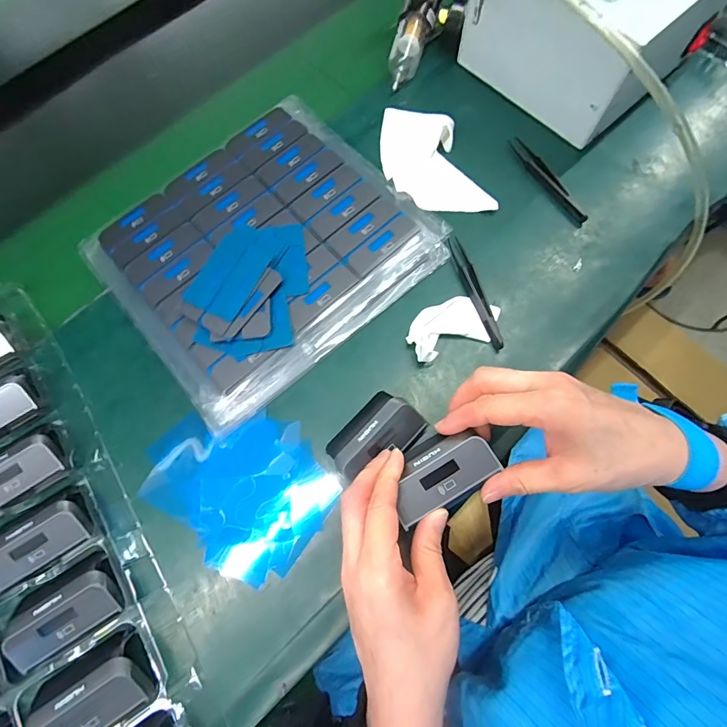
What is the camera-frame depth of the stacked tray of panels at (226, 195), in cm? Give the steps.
Opposite edges: (148, 343), (380, 173)
True size across the view ≈ 26.4 cm
Size in the image = sqrt((380 - 148)^2 + (343 - 173)^2) = 288 px
Focal length ≈ 400 px
Distance from the camera = focal length * true size / size in the image = 400 * 26.4 / 288 = 36.7 cm
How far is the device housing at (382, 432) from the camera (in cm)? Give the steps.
Opposite edges: (410, 404), (341, 476)
True size across the view ≈ 7.8 cm
Size in the image = sqrt((410 - 341)^2 + (476 - 404)^2) = 100 px
Distance from the camera = focal length * true size / size in the image = 400 * 7.8 / 100 = 31.2 cm
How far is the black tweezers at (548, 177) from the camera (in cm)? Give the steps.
Opposite edges: (511, 139), (583, 224)
True size across the view ≈ 10.6 cm
Size in the image = sqrt((583 - 511)^2 + (224 - 139)^2) = 111 px
Distance from the camera = focal length * true size / size in the image = 400 * 10.6 / 111 = 38.2 cm
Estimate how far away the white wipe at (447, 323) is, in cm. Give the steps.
Opposite edges: (406, 343), (479, 315)
True size across the view ≈ 6.7 cm
Size in the image = sqrt((479 - 406)^2 + (343 - 315)^2) = 78 px
Distance from the camera = focal length * true size / size in the image = 400 * 6.7 / 78 = 34.4 cm
